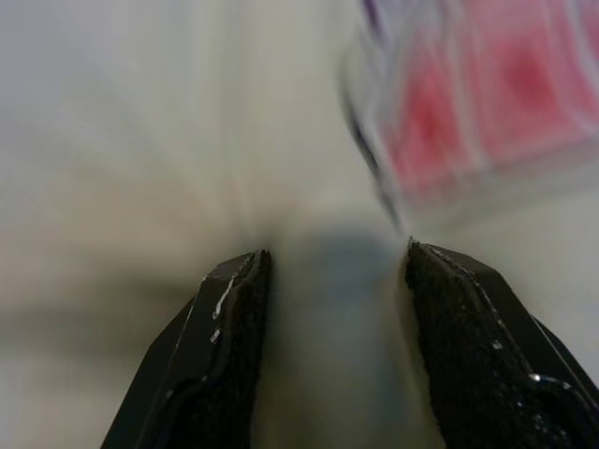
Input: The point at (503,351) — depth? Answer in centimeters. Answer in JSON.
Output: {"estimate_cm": 6.3}
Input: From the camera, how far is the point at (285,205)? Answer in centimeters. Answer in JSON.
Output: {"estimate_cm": 11.9}
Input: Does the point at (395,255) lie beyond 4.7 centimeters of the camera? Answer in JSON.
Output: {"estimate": true}
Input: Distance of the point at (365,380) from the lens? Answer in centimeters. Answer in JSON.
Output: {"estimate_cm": 10.1}
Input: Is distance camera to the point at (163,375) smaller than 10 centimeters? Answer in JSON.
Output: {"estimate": true}
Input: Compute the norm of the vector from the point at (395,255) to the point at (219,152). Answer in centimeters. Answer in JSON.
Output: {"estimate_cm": 6.4}
